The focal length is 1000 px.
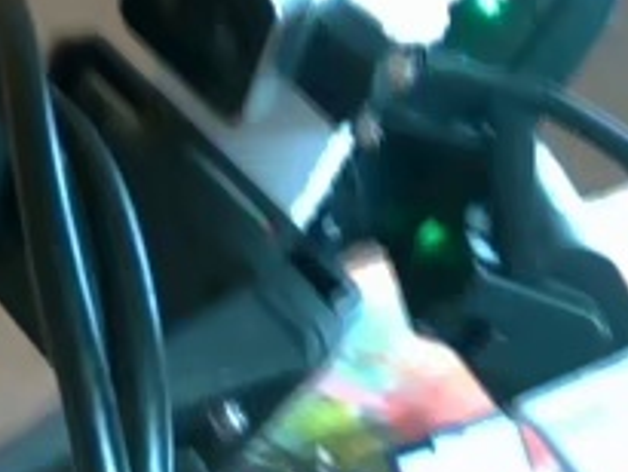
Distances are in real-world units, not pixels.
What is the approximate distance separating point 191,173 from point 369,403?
8.383 feet

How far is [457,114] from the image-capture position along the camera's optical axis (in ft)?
0.95

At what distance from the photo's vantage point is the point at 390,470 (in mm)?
2715

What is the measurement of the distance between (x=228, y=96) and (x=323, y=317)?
0.05m

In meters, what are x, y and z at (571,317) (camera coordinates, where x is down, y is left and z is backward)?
(0.024, -0.076, -0.323)

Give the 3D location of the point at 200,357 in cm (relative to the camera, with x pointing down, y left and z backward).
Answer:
(2.3, 2.2, -19.2)

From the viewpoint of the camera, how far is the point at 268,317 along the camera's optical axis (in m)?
0.20

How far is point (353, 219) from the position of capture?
0.29 meters

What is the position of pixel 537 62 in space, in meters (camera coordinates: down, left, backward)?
(-0.048, -0.060, -0.285)

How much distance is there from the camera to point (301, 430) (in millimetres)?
2746

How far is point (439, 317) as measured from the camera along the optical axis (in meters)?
0.32

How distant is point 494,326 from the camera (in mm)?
318

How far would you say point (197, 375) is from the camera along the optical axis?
19.0 centimetres

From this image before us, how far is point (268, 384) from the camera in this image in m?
0.20
